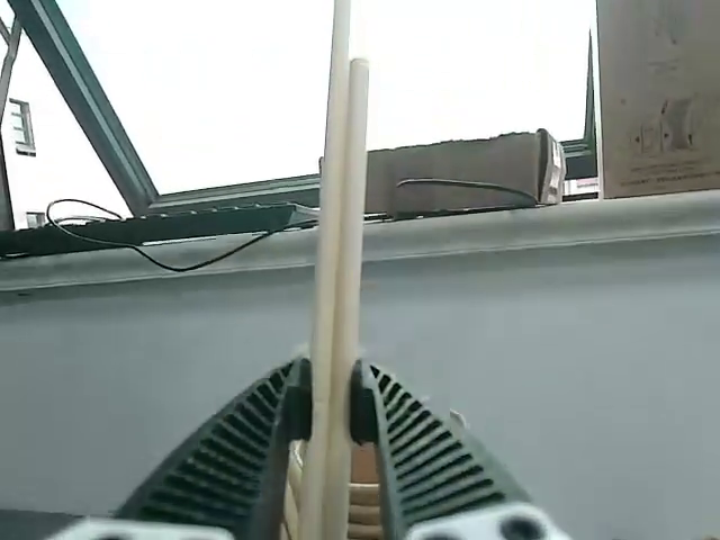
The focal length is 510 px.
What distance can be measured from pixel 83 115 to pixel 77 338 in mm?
329

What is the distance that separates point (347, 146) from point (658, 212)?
321 millimetres

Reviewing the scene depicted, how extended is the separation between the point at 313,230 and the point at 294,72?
0.302 m

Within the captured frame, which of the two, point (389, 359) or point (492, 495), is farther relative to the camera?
point (389, 359)

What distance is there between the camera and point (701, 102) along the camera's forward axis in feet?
1.270

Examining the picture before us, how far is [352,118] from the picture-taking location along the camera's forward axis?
0.132m

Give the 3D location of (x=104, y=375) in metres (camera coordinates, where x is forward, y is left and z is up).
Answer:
(0.559, 0.297, -0.115)

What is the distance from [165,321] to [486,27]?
1.608 ft

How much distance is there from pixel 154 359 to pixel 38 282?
6.68 inches

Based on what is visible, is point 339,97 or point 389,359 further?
point 389,359

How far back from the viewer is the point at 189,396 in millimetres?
527

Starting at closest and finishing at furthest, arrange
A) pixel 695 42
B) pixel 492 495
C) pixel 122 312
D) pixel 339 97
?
pixel 492 495 → pixel 339 97 → pixel 695 42 → pixel 122 312

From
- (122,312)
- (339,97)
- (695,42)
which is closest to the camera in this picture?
(339,97)

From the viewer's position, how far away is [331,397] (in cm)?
12.4

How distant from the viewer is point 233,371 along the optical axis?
0.509m

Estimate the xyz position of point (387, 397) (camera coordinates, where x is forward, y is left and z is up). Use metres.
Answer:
(0.110, -0.003, -0.028)

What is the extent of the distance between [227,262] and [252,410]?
0.403 metres

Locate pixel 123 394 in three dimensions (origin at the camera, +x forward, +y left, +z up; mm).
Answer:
(553, 273, -134)

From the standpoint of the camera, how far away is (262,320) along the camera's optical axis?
1.619 ft

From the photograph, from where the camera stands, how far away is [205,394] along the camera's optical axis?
0.521 metres

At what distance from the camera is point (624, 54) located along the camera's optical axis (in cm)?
40.3

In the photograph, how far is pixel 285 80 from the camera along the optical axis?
663 mm

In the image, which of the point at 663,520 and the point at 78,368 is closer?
the point at 663,520
